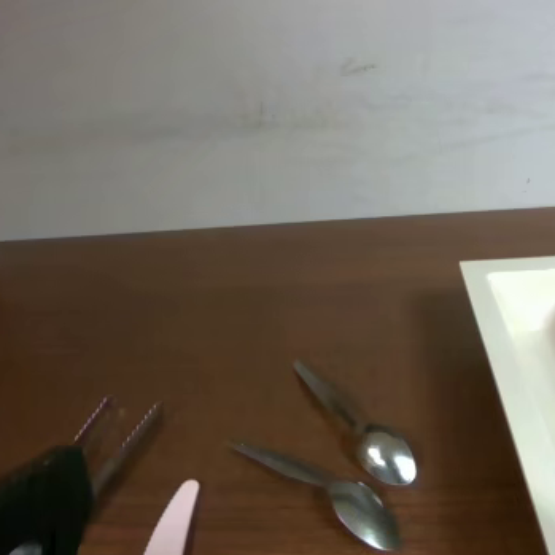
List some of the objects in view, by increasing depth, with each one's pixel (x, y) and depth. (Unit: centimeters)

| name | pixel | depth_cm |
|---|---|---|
| silver metal spoon | [355, 504] | 27.2 |
| silver metal spoon | [380, 450] | 29.7 |

